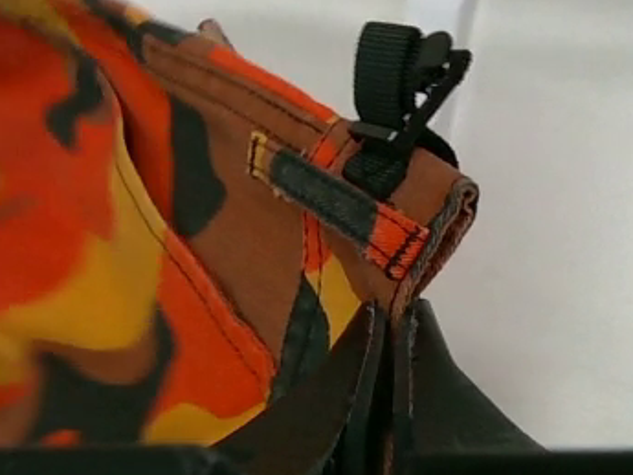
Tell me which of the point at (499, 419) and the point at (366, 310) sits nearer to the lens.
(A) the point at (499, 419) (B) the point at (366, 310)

(A)

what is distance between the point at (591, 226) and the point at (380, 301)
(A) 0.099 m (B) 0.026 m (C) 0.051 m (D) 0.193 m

(D)

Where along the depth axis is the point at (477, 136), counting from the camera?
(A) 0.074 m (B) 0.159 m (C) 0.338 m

(C)

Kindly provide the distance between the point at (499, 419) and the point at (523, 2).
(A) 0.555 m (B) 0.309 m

(B)

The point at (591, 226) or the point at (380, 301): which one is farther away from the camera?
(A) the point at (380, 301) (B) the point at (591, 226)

(B)

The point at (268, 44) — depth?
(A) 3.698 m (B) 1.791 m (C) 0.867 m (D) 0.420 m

(D)

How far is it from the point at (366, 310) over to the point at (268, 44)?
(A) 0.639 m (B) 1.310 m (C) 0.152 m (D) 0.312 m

(D)

